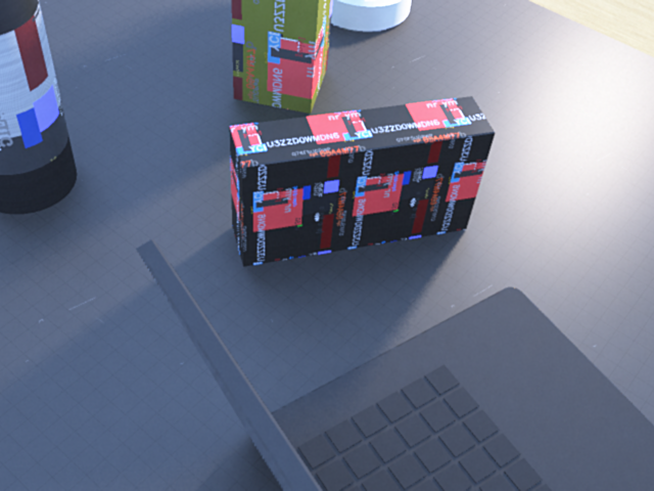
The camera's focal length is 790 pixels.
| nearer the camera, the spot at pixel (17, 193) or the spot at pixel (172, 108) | the spot at pixel (17, 193) |
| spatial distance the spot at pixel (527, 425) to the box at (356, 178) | 0.19m |
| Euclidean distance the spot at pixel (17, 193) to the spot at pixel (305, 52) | 0.25m |
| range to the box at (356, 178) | 0.53m |
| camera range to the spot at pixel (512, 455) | 0.47m |
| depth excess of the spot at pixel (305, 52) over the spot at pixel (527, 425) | 0.16m |
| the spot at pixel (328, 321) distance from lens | 0.54m |
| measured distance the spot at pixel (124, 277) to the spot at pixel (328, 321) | 0.15m |
